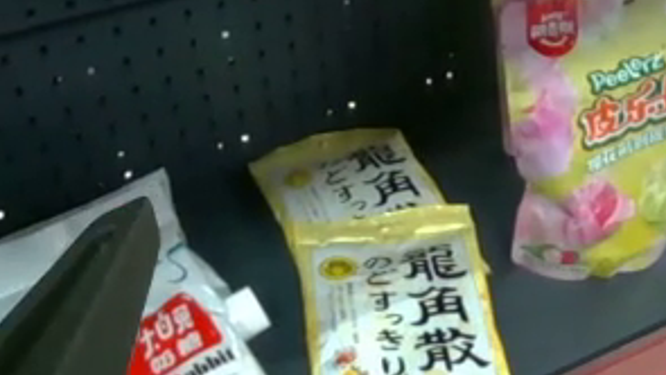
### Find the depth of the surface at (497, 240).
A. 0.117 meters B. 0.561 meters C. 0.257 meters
B. 0.561 meters

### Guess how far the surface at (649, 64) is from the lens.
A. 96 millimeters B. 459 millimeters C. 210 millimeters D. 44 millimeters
B. 459 millimeters

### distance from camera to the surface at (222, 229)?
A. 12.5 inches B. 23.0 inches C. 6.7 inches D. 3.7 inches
B. 23.0 inches

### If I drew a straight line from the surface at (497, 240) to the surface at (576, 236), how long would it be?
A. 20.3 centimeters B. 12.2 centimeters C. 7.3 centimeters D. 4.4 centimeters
C. 7.3 centimeters

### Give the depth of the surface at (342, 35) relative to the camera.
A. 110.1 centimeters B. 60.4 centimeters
B. 60.4 centimeters

